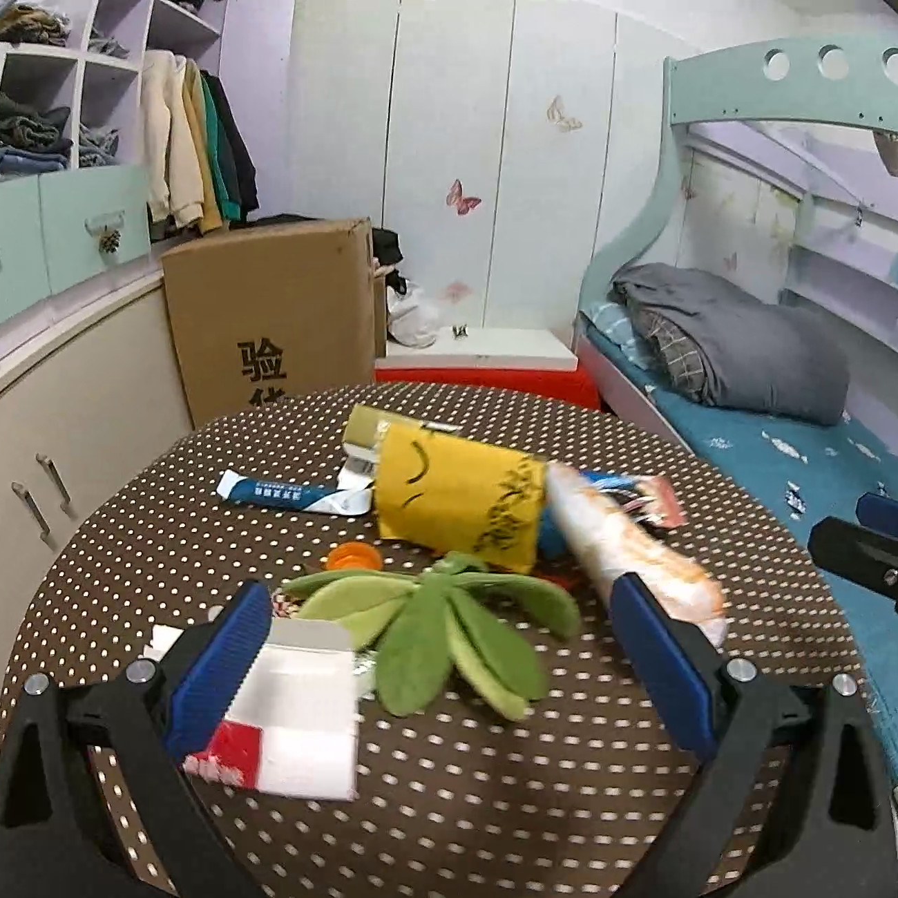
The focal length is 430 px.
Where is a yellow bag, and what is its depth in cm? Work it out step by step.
Location: (455, 498)
Edges: (375, 473), (542, 518)
Size in the image = √((542 − 375)² + (518 − 473)²) = 173 px
Real size ≈ 9.2 cm
Depth = focal length × real size ÷ size in the image = 430 × 9.2 ÷ 173 = 22.9 cm
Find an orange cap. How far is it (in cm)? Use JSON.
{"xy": [354, 556], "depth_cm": 22.9}
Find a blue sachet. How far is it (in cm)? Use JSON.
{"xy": [283, 492], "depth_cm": 26.3}
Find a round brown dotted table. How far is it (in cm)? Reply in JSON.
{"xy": [435, 794], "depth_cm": 13.4}
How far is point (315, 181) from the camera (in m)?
1.19
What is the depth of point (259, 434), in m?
0.34
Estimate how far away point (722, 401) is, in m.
1.03
